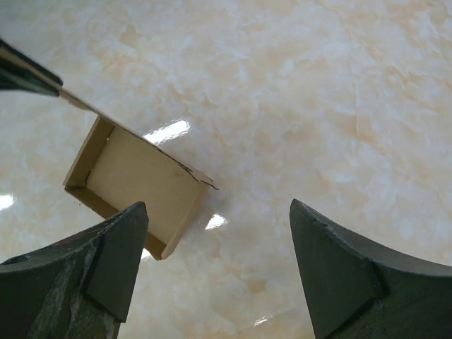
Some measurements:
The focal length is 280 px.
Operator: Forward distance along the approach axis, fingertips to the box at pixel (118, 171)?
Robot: Roughly 0.115 metres.
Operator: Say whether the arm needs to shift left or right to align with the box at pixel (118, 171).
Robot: Left.
